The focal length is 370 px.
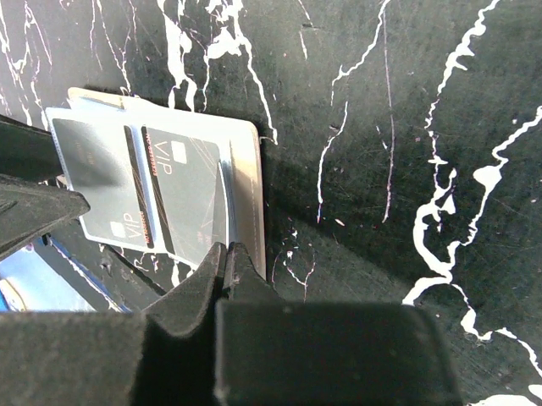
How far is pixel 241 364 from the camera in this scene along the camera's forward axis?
30 millimetres

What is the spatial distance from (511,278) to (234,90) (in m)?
0.127

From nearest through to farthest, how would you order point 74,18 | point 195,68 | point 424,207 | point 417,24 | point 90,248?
point 417,24 → point 424,207 → point 195,68 → point 74,18 → point 90,248

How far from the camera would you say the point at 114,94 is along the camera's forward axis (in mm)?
217

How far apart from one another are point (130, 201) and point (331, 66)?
5.91 inches

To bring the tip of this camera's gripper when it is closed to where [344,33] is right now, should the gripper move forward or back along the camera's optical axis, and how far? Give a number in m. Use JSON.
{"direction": "back", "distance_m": 0.023}

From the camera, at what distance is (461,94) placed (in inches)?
4.43

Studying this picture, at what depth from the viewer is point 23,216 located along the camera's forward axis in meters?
0.185

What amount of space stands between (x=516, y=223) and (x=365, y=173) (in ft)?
0.164

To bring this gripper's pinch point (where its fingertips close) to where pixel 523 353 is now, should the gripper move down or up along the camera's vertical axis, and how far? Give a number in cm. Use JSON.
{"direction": "down", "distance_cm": 3.4}

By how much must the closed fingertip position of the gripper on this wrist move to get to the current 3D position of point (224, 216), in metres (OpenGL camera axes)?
(-0.006, 0.013, -0.036)

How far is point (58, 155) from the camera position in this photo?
22.4 cm

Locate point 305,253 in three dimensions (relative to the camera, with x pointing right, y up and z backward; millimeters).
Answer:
(16, -24, -176)

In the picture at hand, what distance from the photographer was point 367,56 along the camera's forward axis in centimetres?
12.4

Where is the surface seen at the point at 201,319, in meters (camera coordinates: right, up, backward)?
(-0.014, -0.022, -0.070)

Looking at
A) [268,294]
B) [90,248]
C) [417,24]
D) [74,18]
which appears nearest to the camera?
[268,294]

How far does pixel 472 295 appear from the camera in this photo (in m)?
0.136

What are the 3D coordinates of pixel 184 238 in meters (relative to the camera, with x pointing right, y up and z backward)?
(-0.052, -0.021, -0.215)

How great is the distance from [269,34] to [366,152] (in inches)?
2.31

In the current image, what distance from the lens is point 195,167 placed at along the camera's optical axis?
0.596 ft

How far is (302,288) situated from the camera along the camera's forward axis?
7.35 inches

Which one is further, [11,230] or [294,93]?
[11,230]

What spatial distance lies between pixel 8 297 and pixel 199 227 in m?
0.724

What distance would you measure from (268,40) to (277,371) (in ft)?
0.448

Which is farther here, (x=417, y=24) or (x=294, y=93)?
(x=294, y=93)

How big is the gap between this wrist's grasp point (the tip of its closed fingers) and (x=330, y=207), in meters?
0.047

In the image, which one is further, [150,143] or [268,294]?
[150,143]
